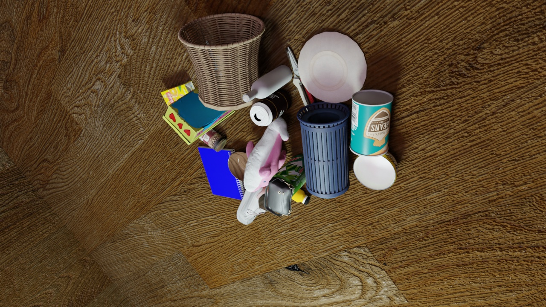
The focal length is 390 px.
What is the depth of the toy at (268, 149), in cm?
121.7
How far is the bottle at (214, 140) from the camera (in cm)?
137.7
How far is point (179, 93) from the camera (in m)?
1.346
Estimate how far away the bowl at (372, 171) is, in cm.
106.6
